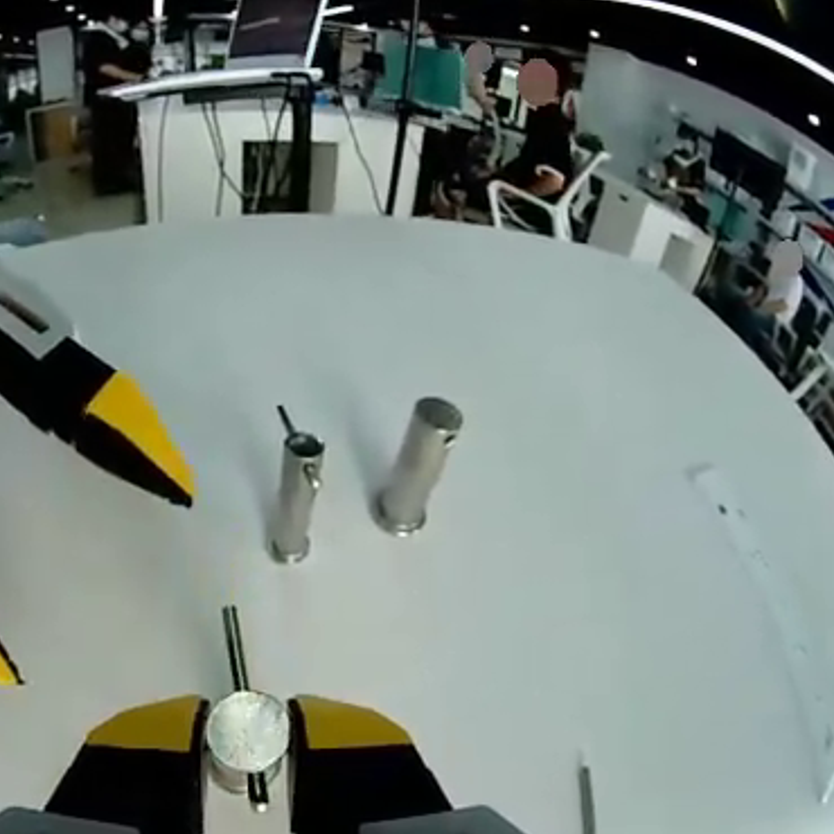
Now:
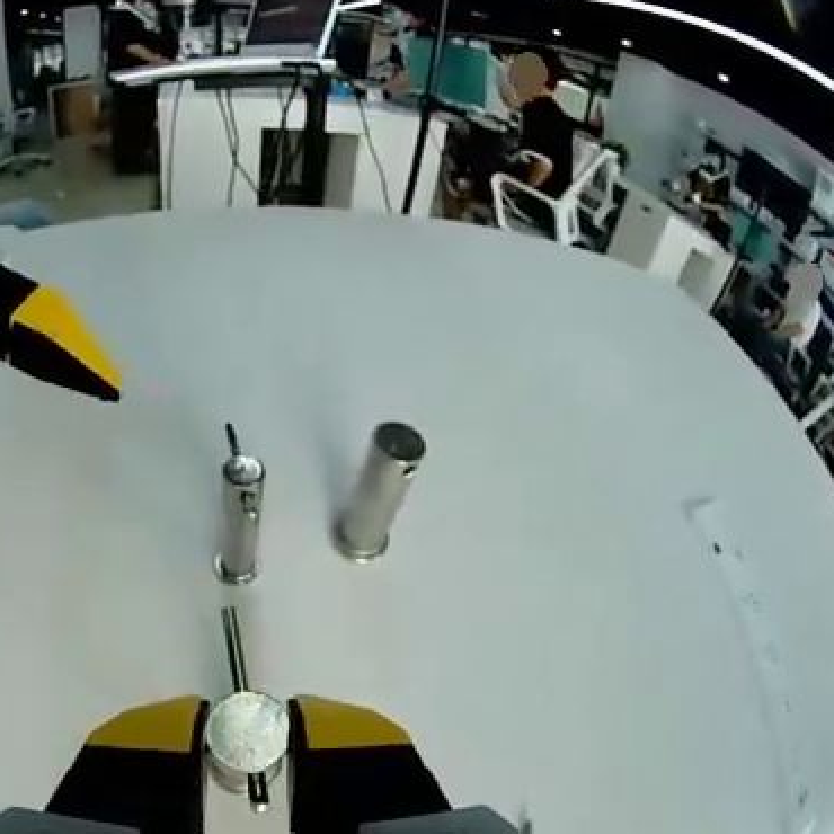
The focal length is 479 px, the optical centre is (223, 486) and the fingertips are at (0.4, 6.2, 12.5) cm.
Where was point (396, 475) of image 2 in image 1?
[436, 445]
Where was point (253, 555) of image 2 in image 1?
[306, 532]
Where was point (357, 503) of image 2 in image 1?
[396, 478]
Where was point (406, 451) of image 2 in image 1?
[447, 421]
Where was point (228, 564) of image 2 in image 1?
[279, 543]
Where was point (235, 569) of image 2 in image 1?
[286, 547]
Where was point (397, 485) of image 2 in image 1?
[437, 457]
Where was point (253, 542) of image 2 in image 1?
[306, 518]
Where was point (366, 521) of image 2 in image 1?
[405, 496]
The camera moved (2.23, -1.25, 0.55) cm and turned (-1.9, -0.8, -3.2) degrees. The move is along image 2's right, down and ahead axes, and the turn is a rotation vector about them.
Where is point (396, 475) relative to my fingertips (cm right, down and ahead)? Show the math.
Match in image 1: (436, 445)
Lens distortion: too large to triangulate
Estimated depth ≈ 16.0 cm
Right of the camera ≈ 6.0 cm
Down from the camera ≈ -0.4 cm
Offset = (right, down, depth) - fingertips = (6.0, -0.4, 16.0) - (0.4, 6.2, 12.5) = (5.6, -6.6, 3.5) cm
Between the fingers? no
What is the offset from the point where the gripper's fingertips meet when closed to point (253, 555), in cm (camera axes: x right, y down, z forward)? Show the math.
Match in image 1: (306, 532)
Lens distortion: small
Corrected for the turn = (306, 532) rotated by (1.9, 0.8, 3.2) degrees = (310, 521)
Disparity in x = 310 - 253 = 57 px
Pixels from centre = 310 - 223 = 87 px
Depth = (focal length * move right - pixels from centre * move ahead) / disparity = (479 * 2.23 - 87 * 0.55) / 57 = (1068.17 - 47.85) / 57 = 1020.32 / 57 = 17.9 cm
Right of the camera = (x - centre x) * depth / focal length = (253 - 223) * 17.9 / 479 = 1.1 cm
Down from the camera = (y - centre y) * depth / focal length = (555 - 486) * 17.9 / 479 = 2.6 cm
Offset = (right, down, depth) - fingertips = (1.1, 2.6, 17.9) - (0.4, 6.2, 12.5) = (0.7, -3.6, 5.4) cm
Between the fingers? no
